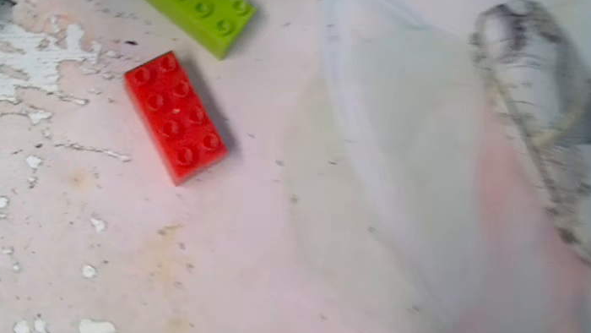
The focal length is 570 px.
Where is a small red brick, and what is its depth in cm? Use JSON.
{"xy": [162, 93], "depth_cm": 31.4}
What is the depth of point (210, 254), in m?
0.31
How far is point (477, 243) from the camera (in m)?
0.34
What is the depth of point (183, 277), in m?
0.30
